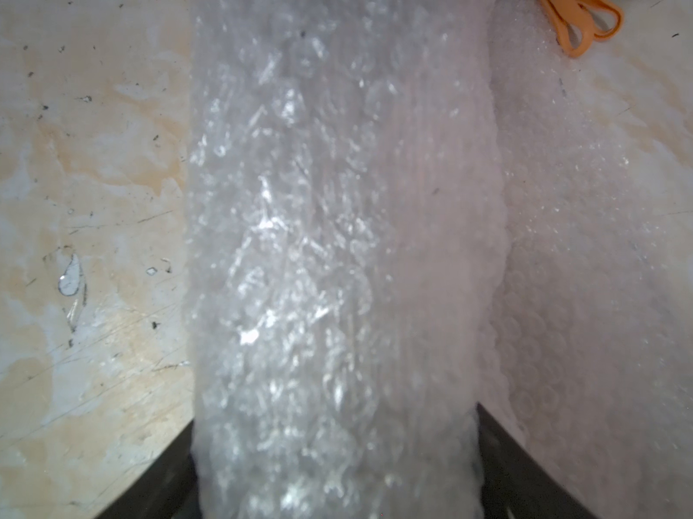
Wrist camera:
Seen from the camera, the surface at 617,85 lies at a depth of 18.8 cm.
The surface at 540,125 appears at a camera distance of 17.3 cm.
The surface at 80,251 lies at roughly 12.5 cm from the camera.
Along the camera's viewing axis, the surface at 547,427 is 13.6 cm out.
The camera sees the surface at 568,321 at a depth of 14.9 cm.
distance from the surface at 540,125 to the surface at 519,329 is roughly 11.3 cm
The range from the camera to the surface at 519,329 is 14.5 cm.
